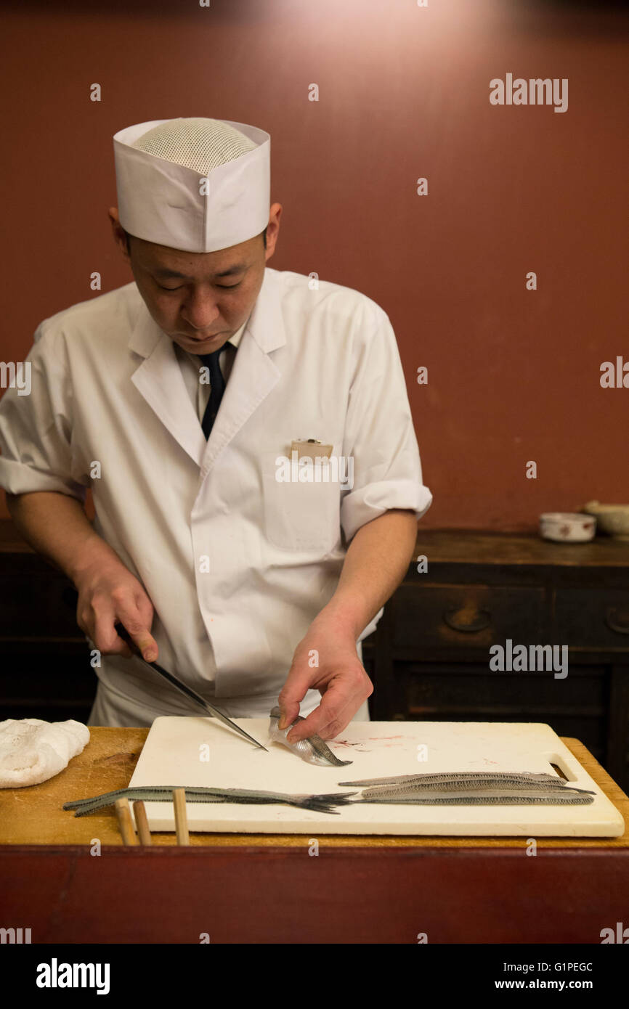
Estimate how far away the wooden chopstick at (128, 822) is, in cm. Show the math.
Edges: (121, 799), (131, 845)
Actual size ≈ 5.2 cm
Apparent size = √((131 - 121)² + (845 - 799)²) = 47 px
Focal length ≈ 920 px
Distance = focal length × actual size / apparent size = 920 × 5.2 / 47 = 101.8 cm
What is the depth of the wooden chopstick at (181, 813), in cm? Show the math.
Edges: (178, 788), (183, 846)
Actual size ≈ 6.5 cm
Apparent size = √((183 - 178)² + (846 - 788)²) = 58 px
Distance = focal length × actual size / apparent size = 920 × 6.5 / 58 = 103.1 cm
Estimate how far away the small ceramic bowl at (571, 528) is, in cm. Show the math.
Edges: (538, 528), (596, 528)
Actual size ≈ 18.1 cm
Apparent size = 596 - 538 = 58 px
Distance = focal length × actual size / apparent size = 920 × 18.1 / 58 = 287.1 cm
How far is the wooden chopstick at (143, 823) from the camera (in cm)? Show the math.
Edges: (137, 800), (146, 846)
Actual size ≈ 5.1 cm
Apparent size = √((146 - 137)² + (846 - 800)²) = 47 px
Distance = focal length × actual size / apparent size = 920 × 5.1 / 47 = 99.8 cm
